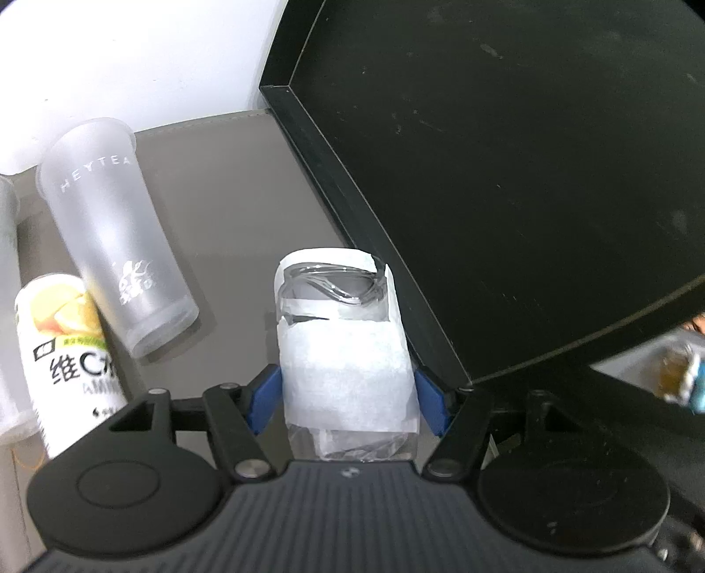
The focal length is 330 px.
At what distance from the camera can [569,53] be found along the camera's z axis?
106mm

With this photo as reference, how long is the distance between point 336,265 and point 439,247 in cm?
10.6

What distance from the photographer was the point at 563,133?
13.1 centimetres

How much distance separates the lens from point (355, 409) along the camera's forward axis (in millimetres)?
126

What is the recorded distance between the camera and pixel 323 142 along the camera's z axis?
27.9cm

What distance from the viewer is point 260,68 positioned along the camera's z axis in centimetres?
27.2

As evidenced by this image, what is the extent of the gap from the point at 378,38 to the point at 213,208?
18.5 cm

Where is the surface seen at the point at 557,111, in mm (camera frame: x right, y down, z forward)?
(111, -96, 128)

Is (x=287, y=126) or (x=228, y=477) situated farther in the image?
(x=287, y=126)

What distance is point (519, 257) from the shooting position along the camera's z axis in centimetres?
17.9

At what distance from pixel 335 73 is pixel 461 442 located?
0.289m

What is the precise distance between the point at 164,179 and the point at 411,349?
0.237 meters

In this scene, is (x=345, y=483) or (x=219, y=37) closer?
(x=345, y=483)

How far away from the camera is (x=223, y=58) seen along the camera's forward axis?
9.67 inches

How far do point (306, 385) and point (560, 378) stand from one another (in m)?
0.162

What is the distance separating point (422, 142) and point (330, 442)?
194 millimetres

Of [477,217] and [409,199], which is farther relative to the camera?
[409,199]

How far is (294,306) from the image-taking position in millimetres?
146

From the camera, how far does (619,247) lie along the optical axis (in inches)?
4.99

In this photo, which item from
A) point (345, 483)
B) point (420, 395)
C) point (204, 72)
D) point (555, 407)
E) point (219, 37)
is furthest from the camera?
point (204, 72)

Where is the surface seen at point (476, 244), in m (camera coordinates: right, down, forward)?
(0.084, -0.031, 0.202)

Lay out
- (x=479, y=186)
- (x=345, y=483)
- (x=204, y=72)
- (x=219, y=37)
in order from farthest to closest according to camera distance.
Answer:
1. (x=204, y=72)
2. (x=219, y=37)
3. (x=479, y=186)
4. (x=345, y=483)

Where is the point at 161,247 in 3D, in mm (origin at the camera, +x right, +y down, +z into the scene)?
(-110, -26, 170)
